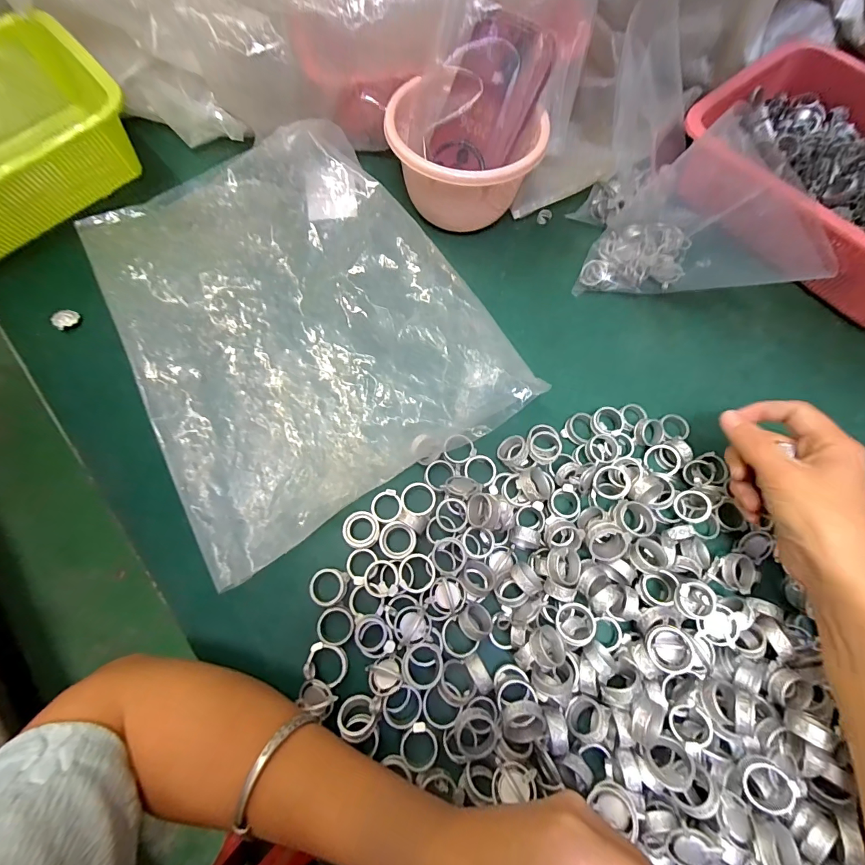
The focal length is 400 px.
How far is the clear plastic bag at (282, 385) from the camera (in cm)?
36.0
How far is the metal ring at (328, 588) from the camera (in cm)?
29.6
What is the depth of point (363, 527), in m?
0.305
